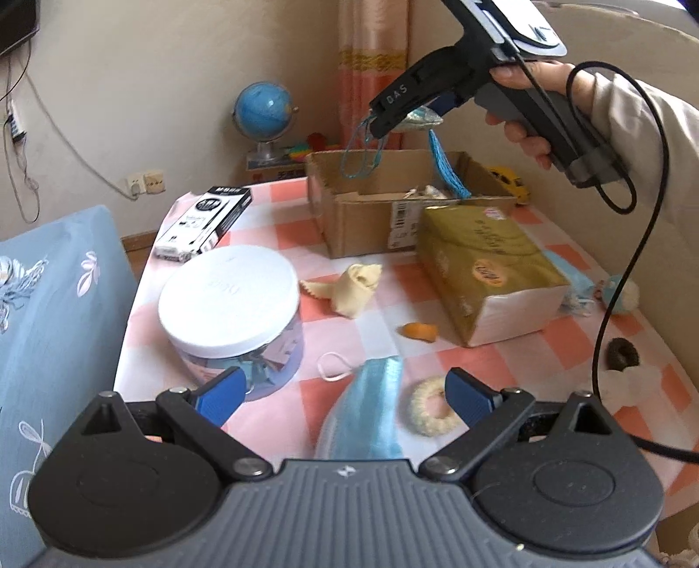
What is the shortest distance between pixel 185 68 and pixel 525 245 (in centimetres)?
122.9

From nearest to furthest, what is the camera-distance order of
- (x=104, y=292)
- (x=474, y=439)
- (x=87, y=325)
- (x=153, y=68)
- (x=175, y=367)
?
(x=474, y=439) → (x=175, y=367) → (x=87, y=325) → (x=104, y=292) → (x=153, y=68)

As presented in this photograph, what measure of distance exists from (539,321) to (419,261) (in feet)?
0.454

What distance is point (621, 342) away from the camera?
0.771 feet

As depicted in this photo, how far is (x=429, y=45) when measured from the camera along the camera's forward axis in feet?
2.040

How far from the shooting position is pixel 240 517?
0.149 ft

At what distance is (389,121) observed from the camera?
23.0 cm

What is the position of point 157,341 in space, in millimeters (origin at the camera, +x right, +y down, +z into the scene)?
(-169, 42, 257)

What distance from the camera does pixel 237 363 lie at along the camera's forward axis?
19.0cm

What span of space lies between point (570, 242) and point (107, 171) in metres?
1.501

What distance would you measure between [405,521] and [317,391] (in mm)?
191

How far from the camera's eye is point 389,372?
0.191 m

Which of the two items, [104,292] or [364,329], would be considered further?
[104,292]

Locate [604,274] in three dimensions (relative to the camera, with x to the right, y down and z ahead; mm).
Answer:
(354, -26, 340)

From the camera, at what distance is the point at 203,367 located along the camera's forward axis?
0.623ft

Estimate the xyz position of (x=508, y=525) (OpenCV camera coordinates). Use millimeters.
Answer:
(28, 40, 41)

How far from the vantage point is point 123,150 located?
975mm

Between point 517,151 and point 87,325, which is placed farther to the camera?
point 87,325

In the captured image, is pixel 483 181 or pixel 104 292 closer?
pixel 483 181

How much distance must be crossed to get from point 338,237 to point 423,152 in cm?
20.5

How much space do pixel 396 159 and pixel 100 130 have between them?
1.214 meters

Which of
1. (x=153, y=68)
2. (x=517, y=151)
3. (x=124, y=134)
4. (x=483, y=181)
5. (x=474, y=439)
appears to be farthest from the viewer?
(x=124, y=134)

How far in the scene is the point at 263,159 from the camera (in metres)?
1.064
